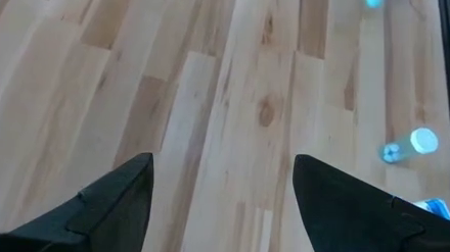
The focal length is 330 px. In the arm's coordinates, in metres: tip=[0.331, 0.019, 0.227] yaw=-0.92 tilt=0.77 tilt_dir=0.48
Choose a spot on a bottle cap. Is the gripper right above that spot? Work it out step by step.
Bottle cap: at (423, 136)
Where the gripper would land: (170, 228)
Gap right in the picture ≈ 0.259 m
Gap up in the picture ≈ 0.089 m
Picture right, in the arm's axes = (cos(yaw), sin(yaw)) = (cos(-0.92), sin(-0.92)) = (0.606, -0.796)
Picture up, in the arm's axes = (-sin(yaw), cos(yaw)) = (0.796, 0.606)
Move = gap right × picture right + gap up × picture up = 0.259 × (0.606, -0.796) + 0.089 × (0.796, 0.606) = (0.228, -0.152) m
Target = tip + move = (0.331, 0.019) + (0.228, -0.152) = (0.559, -0.133) m
Length of the move = √(0.228² + (-0.152)²) = 0.274 m
Lined up (within 0.02 m)? 0.274 ≥ 0.02, so no
